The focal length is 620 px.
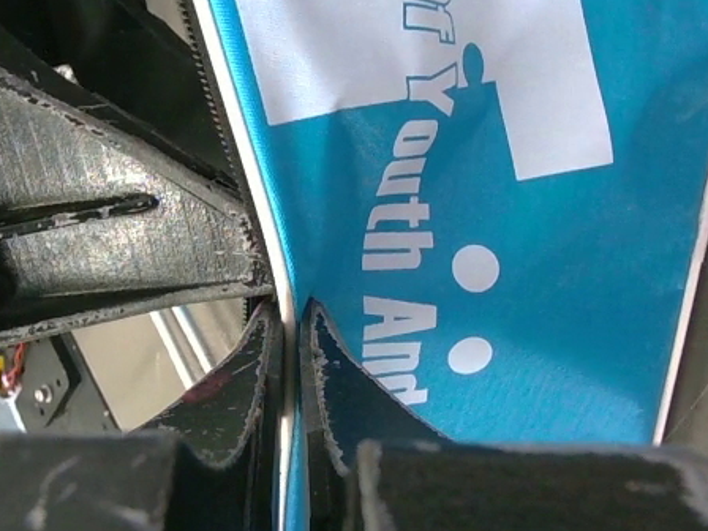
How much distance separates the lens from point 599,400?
0.189 meters

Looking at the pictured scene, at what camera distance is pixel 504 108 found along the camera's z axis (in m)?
0.159

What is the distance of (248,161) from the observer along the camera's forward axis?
117 mm

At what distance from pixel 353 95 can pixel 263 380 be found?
6.3 centimetres

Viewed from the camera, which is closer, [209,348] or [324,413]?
[324,413]

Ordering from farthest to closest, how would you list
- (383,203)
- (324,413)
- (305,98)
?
(383,203) → (305,98) → (324,413)

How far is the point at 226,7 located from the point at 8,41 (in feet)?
0.149

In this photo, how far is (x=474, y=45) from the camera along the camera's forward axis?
0.149 metres

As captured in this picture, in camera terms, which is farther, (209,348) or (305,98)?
(209,348)

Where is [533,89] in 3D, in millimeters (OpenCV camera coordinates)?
(46, -46, 161)

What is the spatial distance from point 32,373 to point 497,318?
0.428 m

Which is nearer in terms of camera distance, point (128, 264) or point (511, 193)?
point (128, 264)

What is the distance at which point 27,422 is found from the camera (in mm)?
490

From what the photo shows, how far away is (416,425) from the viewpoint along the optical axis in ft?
0.270

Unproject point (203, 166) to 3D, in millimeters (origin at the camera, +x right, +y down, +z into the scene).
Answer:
(-31, -21, 126)

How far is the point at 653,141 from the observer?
178 mm

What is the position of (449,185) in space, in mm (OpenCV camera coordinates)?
(23, -20, 154)

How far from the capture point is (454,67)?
145mm

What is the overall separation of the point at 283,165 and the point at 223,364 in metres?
0.041

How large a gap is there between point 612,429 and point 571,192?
76mm

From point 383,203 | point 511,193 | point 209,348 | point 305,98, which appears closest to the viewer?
point 305,98

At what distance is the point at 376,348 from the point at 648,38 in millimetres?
112

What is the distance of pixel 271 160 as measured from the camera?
0.394ft
